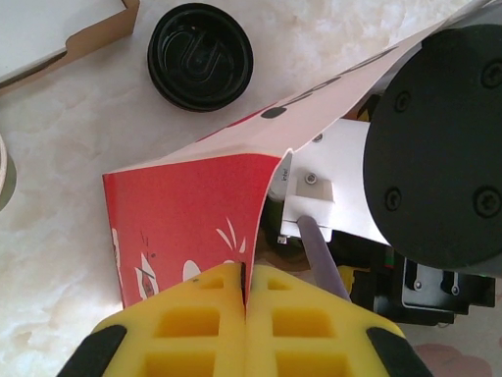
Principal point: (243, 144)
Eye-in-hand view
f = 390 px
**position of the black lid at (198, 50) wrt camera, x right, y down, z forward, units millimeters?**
(-39, -82, 338)

